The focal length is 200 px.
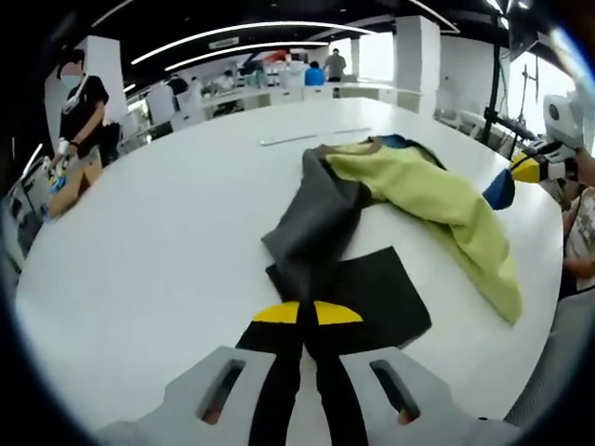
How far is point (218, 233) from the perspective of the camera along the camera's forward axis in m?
0.208

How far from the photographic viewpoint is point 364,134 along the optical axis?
44.6 cm

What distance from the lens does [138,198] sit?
298 millimetres

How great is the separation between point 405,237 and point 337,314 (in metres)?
0.131

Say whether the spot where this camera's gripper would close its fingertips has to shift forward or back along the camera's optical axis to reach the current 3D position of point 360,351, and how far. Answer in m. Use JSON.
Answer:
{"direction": "back", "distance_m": 0.061}

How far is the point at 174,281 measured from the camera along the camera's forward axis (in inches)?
6.28

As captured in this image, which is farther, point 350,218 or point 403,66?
point 403,66

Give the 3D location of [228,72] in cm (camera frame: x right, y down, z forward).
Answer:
(-227.2, -433.0, 427.0)

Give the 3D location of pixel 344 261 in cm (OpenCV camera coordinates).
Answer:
(3.3, 3.5, 16.3)

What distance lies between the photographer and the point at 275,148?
0.393 m

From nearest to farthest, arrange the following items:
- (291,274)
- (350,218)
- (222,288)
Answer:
(291,274)
(222,288)
(350,218)

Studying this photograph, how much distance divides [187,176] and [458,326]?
463mm

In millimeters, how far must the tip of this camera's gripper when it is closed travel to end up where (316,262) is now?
28

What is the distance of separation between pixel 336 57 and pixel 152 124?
3.801 m

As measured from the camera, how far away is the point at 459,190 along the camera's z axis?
0.542ft

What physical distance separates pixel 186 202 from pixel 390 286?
293 mm

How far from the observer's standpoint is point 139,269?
6.59 inches

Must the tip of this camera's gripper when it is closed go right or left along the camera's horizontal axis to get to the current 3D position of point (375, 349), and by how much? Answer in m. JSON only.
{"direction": "right", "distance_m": 0.030}

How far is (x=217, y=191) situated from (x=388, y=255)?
248 mm

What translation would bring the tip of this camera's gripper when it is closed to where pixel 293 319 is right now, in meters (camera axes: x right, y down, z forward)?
(-0.004, -0.001, -0.033)

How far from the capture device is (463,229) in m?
0.162

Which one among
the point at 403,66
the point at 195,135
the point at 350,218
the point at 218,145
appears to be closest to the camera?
the point at 350,218

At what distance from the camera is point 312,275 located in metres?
0.127

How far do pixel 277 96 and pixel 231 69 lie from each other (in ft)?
13.888

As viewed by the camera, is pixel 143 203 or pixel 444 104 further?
pixel 444 104

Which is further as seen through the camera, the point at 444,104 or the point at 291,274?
the point at 444,104

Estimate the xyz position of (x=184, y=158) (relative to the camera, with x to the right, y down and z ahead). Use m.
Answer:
(-0.314, -0.161, 0.426)
